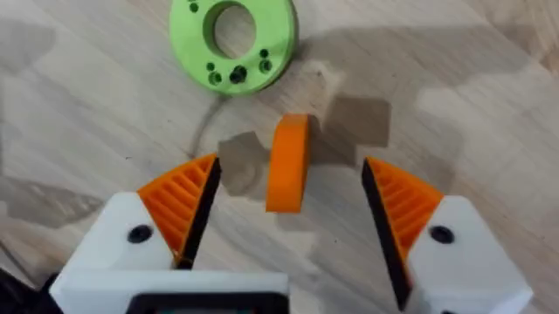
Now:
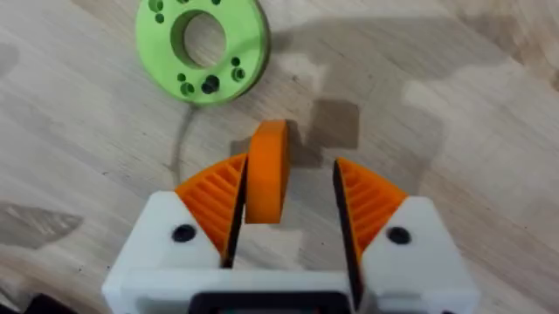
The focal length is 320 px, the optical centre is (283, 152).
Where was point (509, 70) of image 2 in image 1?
[535, 75]
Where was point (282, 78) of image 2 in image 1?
[307, 72]
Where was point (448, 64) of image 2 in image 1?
[473, 66]
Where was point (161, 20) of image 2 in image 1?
[195, 9]
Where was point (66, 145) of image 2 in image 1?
[94, 128]
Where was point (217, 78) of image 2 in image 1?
[244, 69]
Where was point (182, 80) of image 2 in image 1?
[211, 69]
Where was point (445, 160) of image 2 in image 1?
[464, 163]
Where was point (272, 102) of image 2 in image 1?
[295, 96]
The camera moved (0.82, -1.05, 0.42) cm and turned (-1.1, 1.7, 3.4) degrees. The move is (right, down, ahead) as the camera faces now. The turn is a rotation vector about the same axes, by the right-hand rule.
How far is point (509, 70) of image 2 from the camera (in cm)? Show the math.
Match in image 1: (535, 75)
Lens distortion: small
Corrected for the turn = (535, 75) rotated by (1.1, -1.7, -3.4) degrees = (516, 56)
Parallax in y = 56 − 70 = -14 px
Pixels from centre = 56 − 152 = -96 px
Depth = (focal length × move down − pixels from centre × move ahead) ÷ parallax = (320 × (-1.05) − (-96) × 0.42) ÷ (-14) = (-336 − (-40.32)) ÷ (-14) = -295.68 ÷ (-14) = 21.1 cm
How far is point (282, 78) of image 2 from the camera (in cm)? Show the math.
Match in image 1: (307, 72)
Lens distortion: small
Corrected for the turn = (307, 72) rotated by (1.1, -1.7, -3.4) degrees = (293, 65)
Parallax in y = 65 − 78 = -13 px
Pixels from centre = 65 − 152 = -87 px
Depth = (focal length × move down − pixels from centre × move ahead) ÷ parallax = (320 × (-1.05) − (-87) × 0.42) ÷ (-13) = (-336 − (-36.54)) ÷ (-13) = -299.46 ÷ (-13) = 23.0 cm
